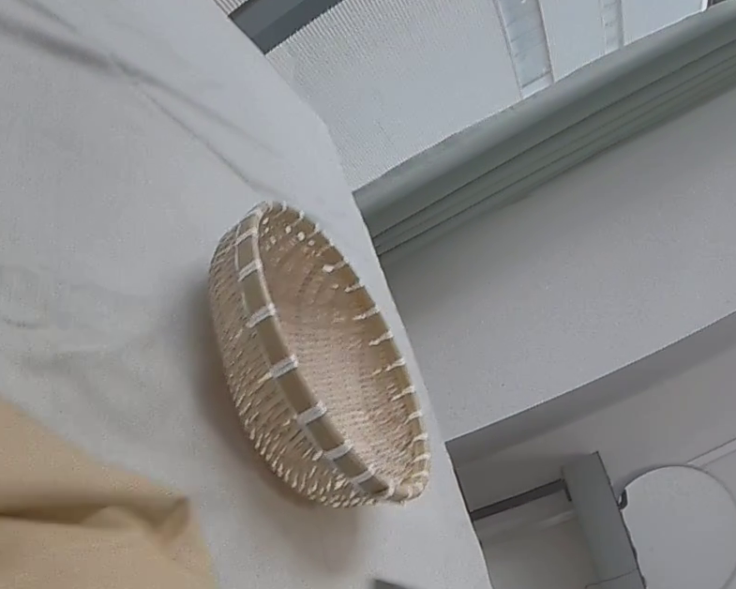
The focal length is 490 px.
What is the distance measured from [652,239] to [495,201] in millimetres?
580

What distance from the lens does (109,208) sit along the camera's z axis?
30.5 centimetres

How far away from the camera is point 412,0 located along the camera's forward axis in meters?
1.22

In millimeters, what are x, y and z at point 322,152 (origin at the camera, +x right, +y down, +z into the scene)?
(-103, -342, 1150)

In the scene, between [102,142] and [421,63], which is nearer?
[102,142]

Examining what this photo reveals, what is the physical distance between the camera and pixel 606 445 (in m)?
2.03

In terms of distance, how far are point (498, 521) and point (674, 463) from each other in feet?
2.71

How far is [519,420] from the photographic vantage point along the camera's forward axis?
174.5cm

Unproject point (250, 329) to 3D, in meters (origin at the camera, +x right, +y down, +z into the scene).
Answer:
(-0.070, 0.021, 0.286)

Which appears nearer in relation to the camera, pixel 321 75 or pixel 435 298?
pixel 321 75

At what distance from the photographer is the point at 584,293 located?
1698 mm

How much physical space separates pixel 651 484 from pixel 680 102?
1571mm

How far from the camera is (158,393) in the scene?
26.6 centimetres

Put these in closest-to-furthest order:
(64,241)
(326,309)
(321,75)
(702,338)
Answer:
1. (64,241)
2. (326,309)
3. (321,75)
4. (702,338)

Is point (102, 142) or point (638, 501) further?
point (638, 501)

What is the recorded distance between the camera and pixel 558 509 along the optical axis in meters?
2.00

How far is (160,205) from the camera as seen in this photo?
14.51 inches

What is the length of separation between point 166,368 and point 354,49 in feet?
4.10

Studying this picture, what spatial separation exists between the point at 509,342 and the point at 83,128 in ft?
5.31

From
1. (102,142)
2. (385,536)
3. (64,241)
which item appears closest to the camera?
(64,241)

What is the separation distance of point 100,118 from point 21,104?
87 mm

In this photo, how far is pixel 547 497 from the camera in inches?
78.78

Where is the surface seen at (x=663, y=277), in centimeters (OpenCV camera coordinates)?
(102.8, -7.2, 161.2)
